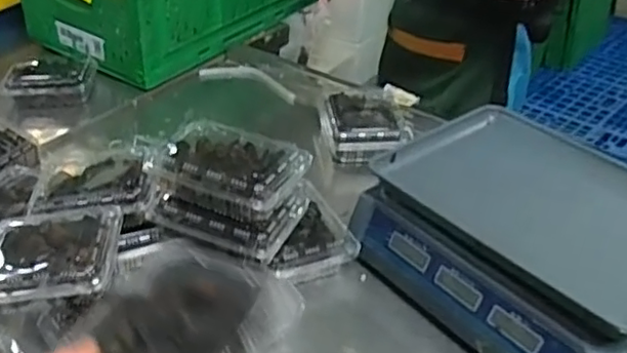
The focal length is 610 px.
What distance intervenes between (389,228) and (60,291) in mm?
400

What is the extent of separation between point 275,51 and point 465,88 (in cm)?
43.3

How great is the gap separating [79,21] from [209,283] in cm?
92.0

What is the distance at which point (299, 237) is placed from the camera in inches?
31.29

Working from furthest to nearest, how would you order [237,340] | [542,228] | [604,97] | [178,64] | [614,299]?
[604,97]
[178,64]
[542,228]
[614,299]
[237,340]

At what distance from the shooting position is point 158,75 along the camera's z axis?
1.17m

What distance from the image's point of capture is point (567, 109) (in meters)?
2.27

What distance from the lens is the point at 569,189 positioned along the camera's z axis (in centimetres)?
77.0

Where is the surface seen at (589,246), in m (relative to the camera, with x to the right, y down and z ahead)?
(0.275, 0.074, 0.691)

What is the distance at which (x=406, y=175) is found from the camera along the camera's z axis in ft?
2.52

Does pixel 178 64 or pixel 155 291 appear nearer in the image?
pixel 155 291

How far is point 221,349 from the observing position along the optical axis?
15.99 inches

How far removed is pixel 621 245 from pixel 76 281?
1.881 ft

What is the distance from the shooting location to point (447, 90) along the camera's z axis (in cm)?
124.3

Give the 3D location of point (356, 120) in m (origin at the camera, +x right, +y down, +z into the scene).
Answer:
(0.063, -0.091, 1.053)

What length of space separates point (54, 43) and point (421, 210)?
3.093 ft

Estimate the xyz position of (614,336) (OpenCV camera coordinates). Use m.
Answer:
(0.264, 0.146, 0.610)

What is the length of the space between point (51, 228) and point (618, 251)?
0.61 m

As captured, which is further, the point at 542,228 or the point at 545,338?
the point at 542,228

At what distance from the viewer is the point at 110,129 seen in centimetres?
114.0

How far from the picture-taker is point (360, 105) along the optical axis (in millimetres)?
1080

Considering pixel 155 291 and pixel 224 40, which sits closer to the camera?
pixel 155 291

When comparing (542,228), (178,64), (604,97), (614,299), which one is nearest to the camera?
(614,299)
